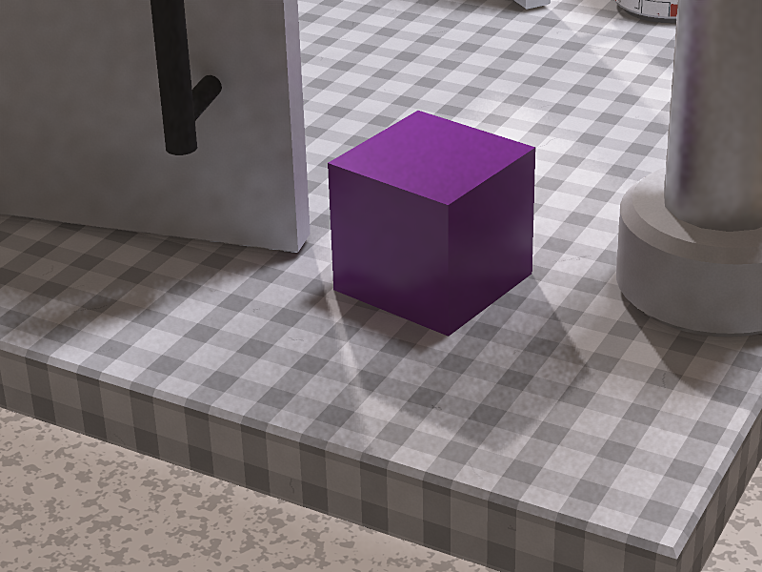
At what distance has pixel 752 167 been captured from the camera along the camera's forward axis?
1.755ft

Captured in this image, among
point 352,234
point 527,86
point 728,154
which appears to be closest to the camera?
point 728,154

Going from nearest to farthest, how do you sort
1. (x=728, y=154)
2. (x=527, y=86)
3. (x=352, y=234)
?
1. (x=728, y=154)
2. (x=352, y=234)
3. (x=527, y=86)

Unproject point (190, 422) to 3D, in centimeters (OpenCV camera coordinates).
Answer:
(-6.2, 4.5, 53.5)

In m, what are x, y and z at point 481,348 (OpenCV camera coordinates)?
(0.034, 0.021, 0.554)

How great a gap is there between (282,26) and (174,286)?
103 millimetres

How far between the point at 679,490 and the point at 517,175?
0.132 meters

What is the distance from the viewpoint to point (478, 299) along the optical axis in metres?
0.569

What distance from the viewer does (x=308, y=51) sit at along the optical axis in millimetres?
771

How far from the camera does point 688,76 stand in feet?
1.733

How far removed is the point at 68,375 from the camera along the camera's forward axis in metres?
0.553

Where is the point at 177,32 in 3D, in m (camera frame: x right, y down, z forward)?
(-0.066, -0.082, 0.533)

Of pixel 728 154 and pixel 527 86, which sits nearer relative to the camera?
pixel 728 154

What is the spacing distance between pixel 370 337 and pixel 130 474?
1007mm

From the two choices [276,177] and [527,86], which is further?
[527,86]

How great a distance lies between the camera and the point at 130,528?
57.58 inches

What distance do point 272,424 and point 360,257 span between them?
0.260 feet

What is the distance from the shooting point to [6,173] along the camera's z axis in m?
0.626

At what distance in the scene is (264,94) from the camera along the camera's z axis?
57.5 cm

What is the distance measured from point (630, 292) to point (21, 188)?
0.771ft

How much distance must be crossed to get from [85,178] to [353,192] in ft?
0.384

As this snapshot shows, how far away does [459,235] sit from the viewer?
54.5 cm

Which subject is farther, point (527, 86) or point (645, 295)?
point (527, 86)
